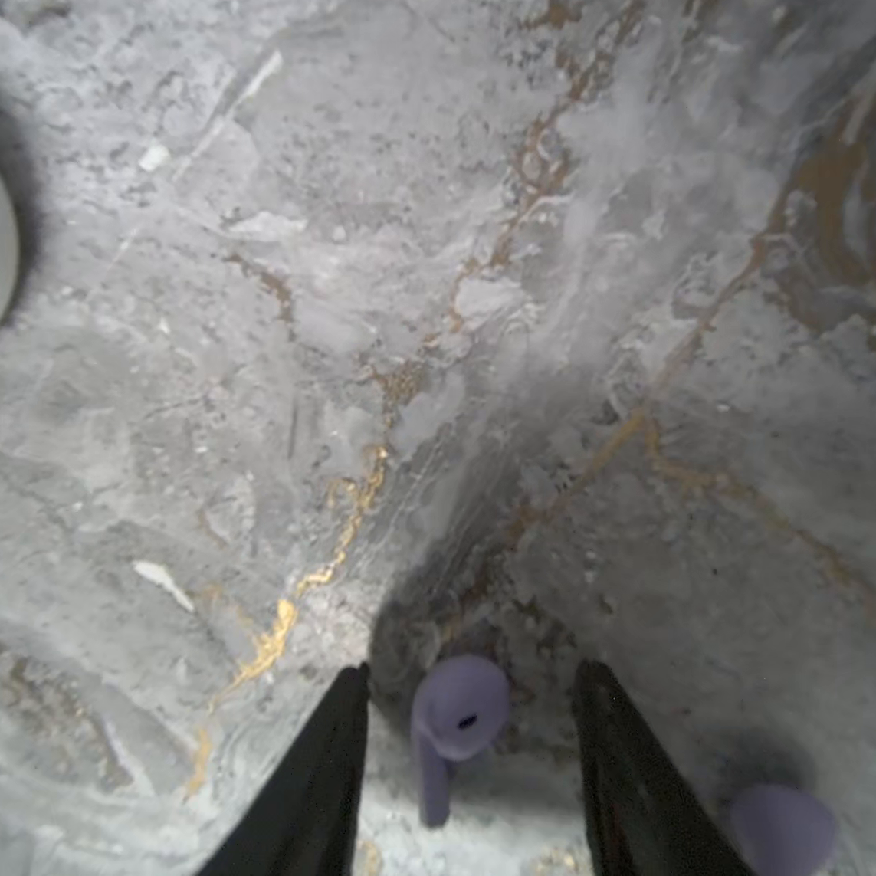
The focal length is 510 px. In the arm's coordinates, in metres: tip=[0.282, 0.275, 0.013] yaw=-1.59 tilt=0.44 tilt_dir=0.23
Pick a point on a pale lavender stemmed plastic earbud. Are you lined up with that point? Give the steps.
Pale lavender stemmed plastic earbud: at (460, 708)
Going straight down, the gripper lands at: (465, 696)
Offset right in the image ≈ -0.001 m
Offset up in the image ≈ 0.000 m
Image right, in the arm's axes = (cos(yaw), sin(yaw)) = (cos(-1.59), sin(-1.59)) = (-0.019, -1.000)
Image up, in the arm's axes = (-sin(yaw), cos(yaw)) = (1.000, -0.019)
Move = offset right · image right + offset up · image up = -0.001 · (-0.019, -1.000) + 0.000 · (1.000, -0.019) = (0.000, 0.001) m
Target = tip + move = (0.282, 0.275) + (0.000, 0.001) = (0.282, 0.276) m
Distance to move = √(0.000² + 0.001²) = 0.001 m
Lined up (within 0.02 m)? 0.001 < 0.02, so yes
